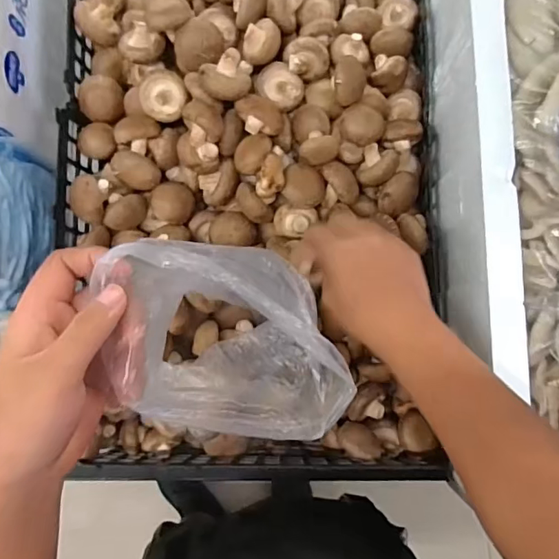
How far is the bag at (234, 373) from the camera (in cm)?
34.4
